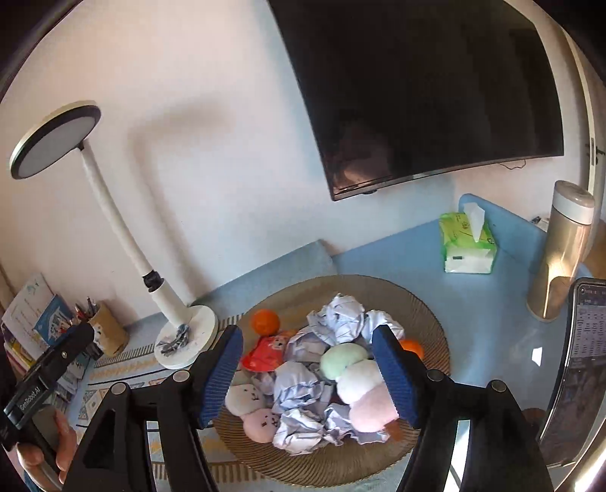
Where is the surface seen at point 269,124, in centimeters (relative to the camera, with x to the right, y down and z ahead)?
(-6.3, -25.1, 34.7)

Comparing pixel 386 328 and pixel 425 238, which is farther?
pixel 425 238

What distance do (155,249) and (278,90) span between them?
0.390m

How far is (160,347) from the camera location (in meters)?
0.389

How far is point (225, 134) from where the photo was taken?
339mm

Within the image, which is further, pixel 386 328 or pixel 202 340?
pixel 202 340

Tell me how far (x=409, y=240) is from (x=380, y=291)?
24.8cm

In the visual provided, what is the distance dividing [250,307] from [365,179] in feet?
1.035

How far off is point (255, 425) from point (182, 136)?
0.445m

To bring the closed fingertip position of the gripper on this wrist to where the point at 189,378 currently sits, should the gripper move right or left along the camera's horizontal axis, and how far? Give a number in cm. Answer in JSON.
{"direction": "left", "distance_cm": 4.3}

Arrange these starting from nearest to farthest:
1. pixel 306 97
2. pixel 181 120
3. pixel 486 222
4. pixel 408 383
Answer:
1. pixel 408 383
2. pixel 306 97
3. pixel 181 120
4. pixel 486 222

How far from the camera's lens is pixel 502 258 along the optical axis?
1.131 feet

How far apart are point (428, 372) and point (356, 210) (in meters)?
0.431

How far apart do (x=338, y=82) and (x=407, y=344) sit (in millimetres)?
348

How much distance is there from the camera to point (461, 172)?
0.462 metres

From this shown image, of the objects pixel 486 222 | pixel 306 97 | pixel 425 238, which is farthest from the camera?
pixel 425 238

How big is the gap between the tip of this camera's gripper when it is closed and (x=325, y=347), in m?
0.156

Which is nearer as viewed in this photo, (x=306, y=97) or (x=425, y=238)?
(x=306, y=97)

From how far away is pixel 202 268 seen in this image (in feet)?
1.526

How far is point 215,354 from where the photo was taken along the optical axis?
86 mm

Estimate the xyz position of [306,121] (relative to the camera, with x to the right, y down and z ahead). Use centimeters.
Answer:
(0.0, -26.1, 35.5)

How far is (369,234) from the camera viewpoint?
0.504 m

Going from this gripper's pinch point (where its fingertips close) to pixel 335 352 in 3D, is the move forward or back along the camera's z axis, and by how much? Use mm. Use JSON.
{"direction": "forward", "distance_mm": 108}

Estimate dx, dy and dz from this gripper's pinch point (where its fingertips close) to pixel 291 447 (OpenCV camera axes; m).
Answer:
(-0.016, 0.138, 0.049)

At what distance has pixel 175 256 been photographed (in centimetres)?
43.5

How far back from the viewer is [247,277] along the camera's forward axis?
0.490m

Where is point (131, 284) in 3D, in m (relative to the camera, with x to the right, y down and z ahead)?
(-0.412, 0.036, 0.439)
